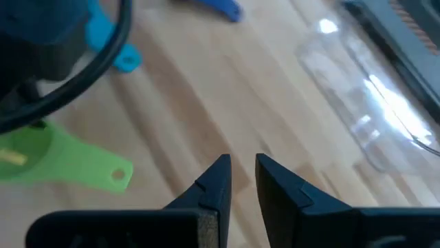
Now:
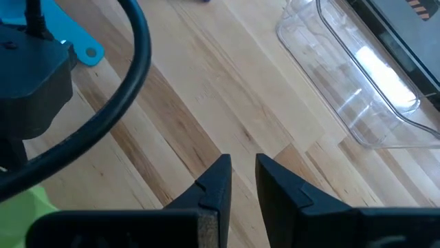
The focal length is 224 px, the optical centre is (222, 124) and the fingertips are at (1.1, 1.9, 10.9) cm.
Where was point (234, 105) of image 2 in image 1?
[257, 121]
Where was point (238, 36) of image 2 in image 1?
[263, 57]
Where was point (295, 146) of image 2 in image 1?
[312, 165]
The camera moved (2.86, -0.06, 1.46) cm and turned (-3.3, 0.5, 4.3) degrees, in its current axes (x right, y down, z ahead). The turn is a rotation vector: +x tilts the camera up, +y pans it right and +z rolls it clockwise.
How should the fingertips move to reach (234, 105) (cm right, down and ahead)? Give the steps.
Match in image 1: (257, 121)
Lens distortion: small
Corrected for the turn = (257, 121) rotated by (3.3, -0.5, -4.3) degrees = (254, 106)
Disparity in x = 254 - 234 = 20 px
Pixels from centre = 254 - 222 = 32 px
Depth = (focal length * move right - pixels from centre * move ahead) / disparity = (224 * 2.86 - 32 * 1.46) / 20 = (640.64 - 46.72) / 20 = 593.92 / 20 = 29.7 cm
Right of the camera = (x - centre x) * depth / focal length = (234 - 222) * 29.7 / 224 = 1.6 cm
Down from the camera = (y - centre y) * depth / focal length = (105 - 124) * 29.7 / 224 = -2.5 cm
Offset = (right, down, depth) - fingertips = (1.6, -2.5, 29.7) - (1.1, 1.9, 10.9) = (0.5, -4.4, 18.8) cm
Would the fingertips close on that exact spot? no
